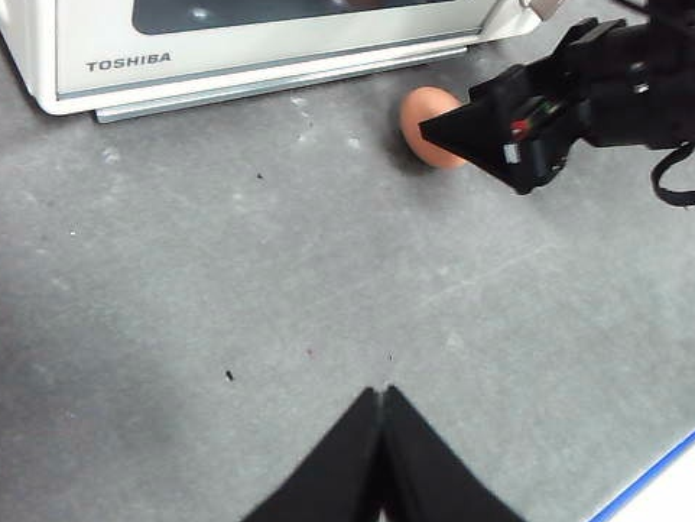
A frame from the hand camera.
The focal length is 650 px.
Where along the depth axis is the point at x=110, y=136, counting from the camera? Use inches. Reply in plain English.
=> The point at x=110, y=136 is at a depth of 14.3 in.
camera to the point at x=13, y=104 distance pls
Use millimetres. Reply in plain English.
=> The point at x=13, y=104 appears at a camera distance of 353 mm.
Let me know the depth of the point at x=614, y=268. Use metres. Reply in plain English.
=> The point at x=614, y=268 appears at a camera distance of 0.455 m.
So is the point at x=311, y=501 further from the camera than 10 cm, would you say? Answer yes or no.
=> no
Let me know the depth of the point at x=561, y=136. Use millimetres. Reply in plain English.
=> Along the camera's viewing axis, the point at x=561, y=136 is 345 mm out.
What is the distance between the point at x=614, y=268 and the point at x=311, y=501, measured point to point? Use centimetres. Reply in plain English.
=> The point at x=614, y=268 and the point at x=311, y=501 are 42.0 cm apart.
